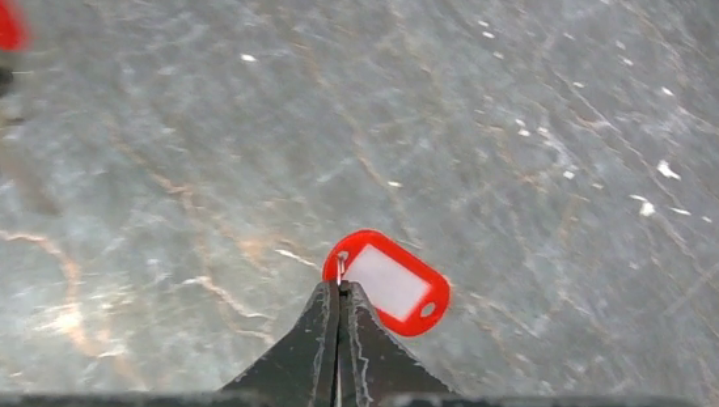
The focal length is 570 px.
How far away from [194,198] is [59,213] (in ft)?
0.219

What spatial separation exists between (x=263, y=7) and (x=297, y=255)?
0.472 ft

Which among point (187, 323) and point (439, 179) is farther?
point (439, 179)

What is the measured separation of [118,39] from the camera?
30.9 centimetres

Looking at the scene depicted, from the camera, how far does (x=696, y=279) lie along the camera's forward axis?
27.7cm

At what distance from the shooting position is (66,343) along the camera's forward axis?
25.5 cm

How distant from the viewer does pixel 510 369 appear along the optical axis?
26.0 cm

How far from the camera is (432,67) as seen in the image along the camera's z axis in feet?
1.017

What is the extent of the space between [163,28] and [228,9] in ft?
0.122

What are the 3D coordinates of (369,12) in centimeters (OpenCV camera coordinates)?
(0.6, -10.6, 32.0)

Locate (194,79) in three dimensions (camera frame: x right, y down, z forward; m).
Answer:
(-0.088, -0.066, 0.302)

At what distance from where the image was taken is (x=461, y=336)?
26.4 cm

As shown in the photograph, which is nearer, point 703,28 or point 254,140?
point 254,140

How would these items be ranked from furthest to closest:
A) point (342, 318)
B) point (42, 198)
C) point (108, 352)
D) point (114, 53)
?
point (114, 53), point (42, 198), point (108, 352), point (342, 318)

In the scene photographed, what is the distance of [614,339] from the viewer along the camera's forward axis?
266 millimetres

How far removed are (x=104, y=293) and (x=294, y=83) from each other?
14.3 centimetres

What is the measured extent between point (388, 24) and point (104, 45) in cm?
15.5

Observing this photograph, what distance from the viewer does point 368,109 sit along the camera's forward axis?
0.986ft

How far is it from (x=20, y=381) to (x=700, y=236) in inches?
13.09

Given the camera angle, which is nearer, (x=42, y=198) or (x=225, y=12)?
(x=42, y=198)

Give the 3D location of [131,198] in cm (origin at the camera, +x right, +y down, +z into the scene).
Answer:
(-11.4, -0.2, 27.9)

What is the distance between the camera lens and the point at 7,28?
0.103m

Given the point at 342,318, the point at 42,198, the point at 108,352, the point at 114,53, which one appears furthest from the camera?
the point at 114,53
